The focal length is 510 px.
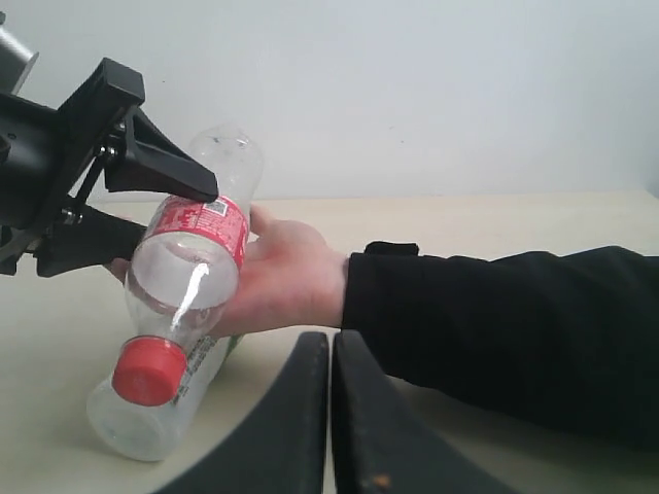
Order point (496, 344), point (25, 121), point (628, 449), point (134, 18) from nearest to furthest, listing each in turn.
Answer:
point (25, 121) < point (496, 344) < point (628, 449) < point (134, 18)

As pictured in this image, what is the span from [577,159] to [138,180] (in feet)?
1.927

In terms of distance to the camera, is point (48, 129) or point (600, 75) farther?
point (600, 75)

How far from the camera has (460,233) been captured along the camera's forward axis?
0.601 meters

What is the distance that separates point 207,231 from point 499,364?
17.8 centimetres

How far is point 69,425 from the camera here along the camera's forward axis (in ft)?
1.201

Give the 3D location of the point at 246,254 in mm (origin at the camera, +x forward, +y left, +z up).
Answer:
(327, 53, -18)

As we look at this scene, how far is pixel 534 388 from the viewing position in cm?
28.6

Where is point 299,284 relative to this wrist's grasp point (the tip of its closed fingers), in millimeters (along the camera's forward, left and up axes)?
(185, 19, -1)

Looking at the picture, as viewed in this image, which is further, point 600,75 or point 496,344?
point 600,75

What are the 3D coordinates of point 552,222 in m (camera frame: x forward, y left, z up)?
(0.619, -0.272, 0.005)

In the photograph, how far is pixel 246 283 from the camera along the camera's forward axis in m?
0.305

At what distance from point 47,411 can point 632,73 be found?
27.15 inches

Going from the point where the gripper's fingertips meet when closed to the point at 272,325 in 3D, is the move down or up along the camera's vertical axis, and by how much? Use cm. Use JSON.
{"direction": "down", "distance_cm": 2.6}

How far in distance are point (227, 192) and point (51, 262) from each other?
106mm

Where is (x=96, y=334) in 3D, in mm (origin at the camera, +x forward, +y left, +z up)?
(454, 206, -96)

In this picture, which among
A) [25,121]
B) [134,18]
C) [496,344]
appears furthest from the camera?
[134,18]

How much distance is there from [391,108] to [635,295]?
41.0cm

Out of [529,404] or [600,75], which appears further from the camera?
[600,75]

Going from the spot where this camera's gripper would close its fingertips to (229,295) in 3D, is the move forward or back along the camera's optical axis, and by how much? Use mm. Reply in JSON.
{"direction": "forward", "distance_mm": 149}

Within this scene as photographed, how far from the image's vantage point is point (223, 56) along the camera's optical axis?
0.604 meters

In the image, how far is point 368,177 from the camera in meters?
0.683

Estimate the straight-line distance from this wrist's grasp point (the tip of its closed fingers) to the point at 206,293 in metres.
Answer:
0.146

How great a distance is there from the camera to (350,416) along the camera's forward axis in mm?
82

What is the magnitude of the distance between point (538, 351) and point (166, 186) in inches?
8.72

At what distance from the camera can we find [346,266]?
0.321 metres

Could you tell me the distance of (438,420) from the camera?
1.195 ft
